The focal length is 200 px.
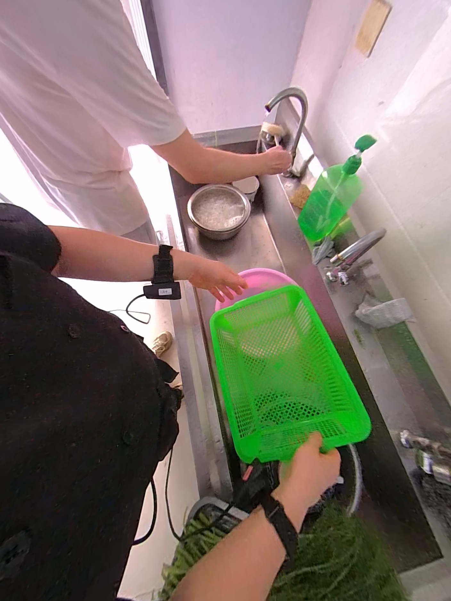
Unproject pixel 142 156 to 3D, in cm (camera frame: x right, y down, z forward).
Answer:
(-24.5, -42.7, 59.5)

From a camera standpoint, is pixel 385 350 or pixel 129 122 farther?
pixel 385 350

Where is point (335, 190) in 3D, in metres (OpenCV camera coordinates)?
(0.300, -0.300, 0.548)

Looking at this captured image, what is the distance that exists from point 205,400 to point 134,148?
724mm

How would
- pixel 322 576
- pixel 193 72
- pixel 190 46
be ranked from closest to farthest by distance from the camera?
1. pixel 322 576
2. pixel 190 46
3. pixel 193 72

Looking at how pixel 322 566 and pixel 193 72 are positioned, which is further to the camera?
pixel 193 72

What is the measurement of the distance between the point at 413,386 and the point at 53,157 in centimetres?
101.2

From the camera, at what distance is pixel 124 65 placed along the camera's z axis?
30.8 centimetres

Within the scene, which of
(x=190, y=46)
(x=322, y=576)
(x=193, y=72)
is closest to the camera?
(x=322, y=576)

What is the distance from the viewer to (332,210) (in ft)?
1.90

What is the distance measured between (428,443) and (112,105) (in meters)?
0.91

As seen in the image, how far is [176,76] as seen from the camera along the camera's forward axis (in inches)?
34.25

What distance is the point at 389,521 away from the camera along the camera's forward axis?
1.588 feet

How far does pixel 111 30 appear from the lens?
0.925 feet

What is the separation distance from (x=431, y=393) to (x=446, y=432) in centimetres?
8.4

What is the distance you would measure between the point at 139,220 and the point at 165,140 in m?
0.35

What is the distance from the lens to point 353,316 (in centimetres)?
60.3

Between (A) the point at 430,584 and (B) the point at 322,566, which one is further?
(A) the point at 430,584

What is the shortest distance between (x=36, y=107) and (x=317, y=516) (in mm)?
976

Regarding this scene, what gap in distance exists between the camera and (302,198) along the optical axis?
27.80 inches

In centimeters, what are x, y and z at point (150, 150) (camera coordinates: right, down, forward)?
(-21.4, -42.7, 57.4)

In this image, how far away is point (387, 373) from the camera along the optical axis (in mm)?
526

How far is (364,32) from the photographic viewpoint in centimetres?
58.6
